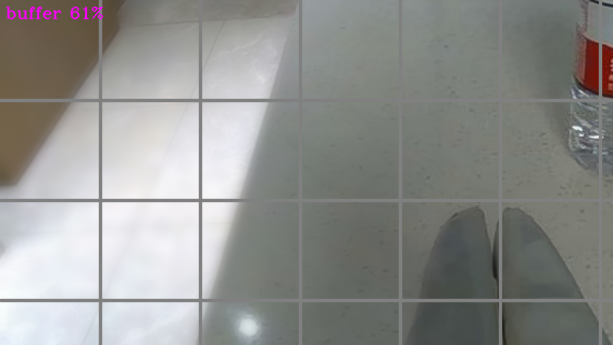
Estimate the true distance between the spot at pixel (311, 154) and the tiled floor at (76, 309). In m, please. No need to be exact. 1.4
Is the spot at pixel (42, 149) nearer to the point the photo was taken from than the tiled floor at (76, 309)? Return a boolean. false
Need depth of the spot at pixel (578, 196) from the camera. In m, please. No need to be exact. 0.5
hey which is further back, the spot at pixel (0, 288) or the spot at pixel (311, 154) spot at pixel (0, 288)
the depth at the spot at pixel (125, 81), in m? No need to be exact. 2.9
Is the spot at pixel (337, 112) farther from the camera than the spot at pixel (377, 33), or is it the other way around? spot at pixel (377, 33)
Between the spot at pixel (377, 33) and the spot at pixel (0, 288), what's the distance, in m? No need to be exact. 1.5
